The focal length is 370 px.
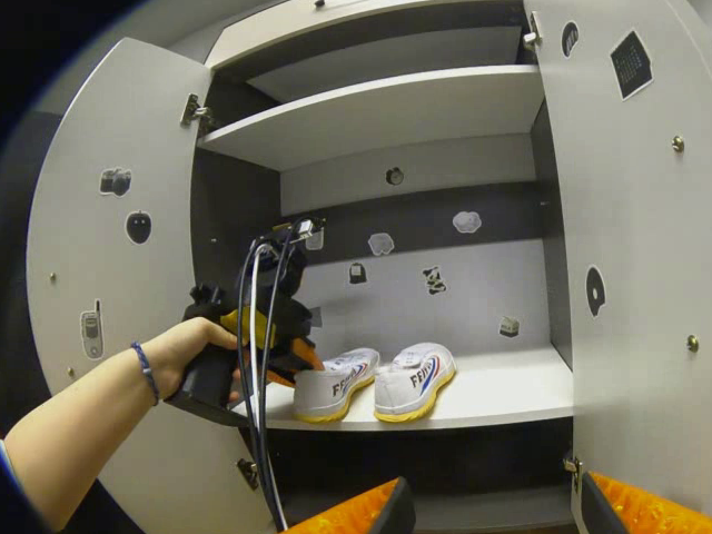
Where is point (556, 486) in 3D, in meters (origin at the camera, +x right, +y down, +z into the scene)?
(0.243, 0.336, 0.332)

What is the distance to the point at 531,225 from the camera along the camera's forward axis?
53.5 centimetres

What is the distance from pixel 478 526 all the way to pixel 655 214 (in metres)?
0.435

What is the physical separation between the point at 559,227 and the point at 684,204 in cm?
32.8

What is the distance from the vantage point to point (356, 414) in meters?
0.378

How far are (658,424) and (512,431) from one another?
48.8 cm

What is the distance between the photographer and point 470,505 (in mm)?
352

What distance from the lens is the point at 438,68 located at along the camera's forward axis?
56.6 cm

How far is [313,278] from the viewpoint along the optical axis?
0.675 meters

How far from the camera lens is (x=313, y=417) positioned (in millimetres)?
360

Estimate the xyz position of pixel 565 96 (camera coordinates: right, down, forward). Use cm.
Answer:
(14.7, -16.5, 22.0)

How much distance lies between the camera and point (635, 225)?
137 millimetres

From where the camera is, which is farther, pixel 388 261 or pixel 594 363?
pixel 388 261

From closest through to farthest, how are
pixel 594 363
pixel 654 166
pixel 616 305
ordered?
1. pixel 654 166
2. pixel 616 305
3. pixel 594 363

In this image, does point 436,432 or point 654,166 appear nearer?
point 654,166

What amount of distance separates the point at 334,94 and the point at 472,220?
331 millimetres

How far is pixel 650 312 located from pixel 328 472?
56.2 centimetres

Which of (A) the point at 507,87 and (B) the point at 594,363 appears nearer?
(B) the point at 594,363

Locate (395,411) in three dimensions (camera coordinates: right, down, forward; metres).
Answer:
(0.032, 0.161, 0.327)

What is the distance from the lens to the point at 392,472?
0.477 meters

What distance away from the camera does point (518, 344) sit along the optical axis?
54.7 centimetres

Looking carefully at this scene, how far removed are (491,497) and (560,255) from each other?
1.279 ft

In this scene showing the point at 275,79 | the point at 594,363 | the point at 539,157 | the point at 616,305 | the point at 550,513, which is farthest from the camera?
the point at 275,79
